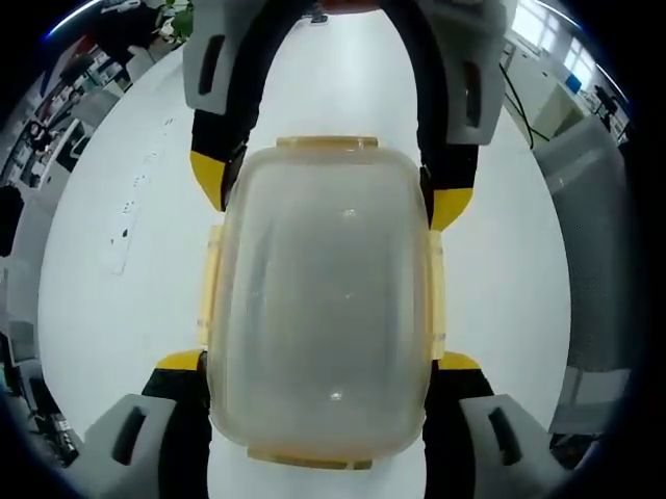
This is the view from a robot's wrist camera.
- Point (385,139) and point (273,68): distance in cm?
- 27.1 cm.
- What's the distance from my viewpoint to point (203,94) in cm?
- 6.2 cm.
- How far does point (273,68) lie from the point of view of this shot in cm?
- 28.3 cm.
- If I'm looking through this camera, how far away is point (493,332) in cm?
- 14.5 cm.
- Guess how far point (213,115) is from the lens. (in cm)
- 7.1 cm.
- Checking: how far is point (493,332) from point (203,94) in cm?
- 25.4 cm.
- Any idea how far point (144,208) is from point (213,115) in cm?
- 23.0 cm.
- What's the depth of point (385,139) in this frame in cm?
- 21.1 cm.
